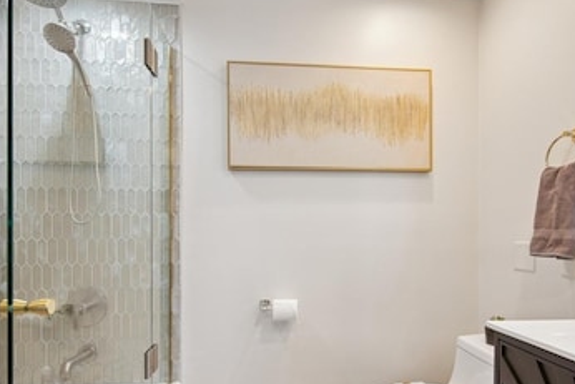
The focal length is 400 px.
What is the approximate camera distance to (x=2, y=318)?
888 mm

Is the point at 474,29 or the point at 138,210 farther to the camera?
the point at 474,29

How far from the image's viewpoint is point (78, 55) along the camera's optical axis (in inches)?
52.3

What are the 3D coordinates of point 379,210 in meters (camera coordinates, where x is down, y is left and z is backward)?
(0.10, -0.45, -1.91)

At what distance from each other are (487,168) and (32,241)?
1.83 meters

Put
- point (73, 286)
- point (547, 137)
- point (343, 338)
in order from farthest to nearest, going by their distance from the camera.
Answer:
point (343, 338)
point (547, 137)
point (73, 286)

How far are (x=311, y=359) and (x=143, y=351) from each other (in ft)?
2.47

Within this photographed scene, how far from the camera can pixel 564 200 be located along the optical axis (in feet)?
4.30

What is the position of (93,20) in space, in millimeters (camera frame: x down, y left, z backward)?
(-536, 618, -1403)

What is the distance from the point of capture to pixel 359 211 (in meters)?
1.90

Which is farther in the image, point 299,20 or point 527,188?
point 299,20

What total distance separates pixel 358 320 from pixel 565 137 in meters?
1.13

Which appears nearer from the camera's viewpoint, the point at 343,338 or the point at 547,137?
the point at 547,137

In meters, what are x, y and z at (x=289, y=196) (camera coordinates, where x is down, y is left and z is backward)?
(0.04, -0.02, -1.89)

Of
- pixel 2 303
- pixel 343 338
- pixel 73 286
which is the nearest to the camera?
pixel 2 303

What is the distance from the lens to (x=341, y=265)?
187 centimetres

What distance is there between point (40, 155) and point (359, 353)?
151 cm

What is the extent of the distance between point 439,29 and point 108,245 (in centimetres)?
179

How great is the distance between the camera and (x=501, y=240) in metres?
1.75

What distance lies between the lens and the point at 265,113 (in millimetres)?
1899

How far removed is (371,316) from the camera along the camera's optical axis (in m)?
1.86

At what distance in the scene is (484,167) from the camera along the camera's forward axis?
191 centimetres

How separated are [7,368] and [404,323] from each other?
158cm
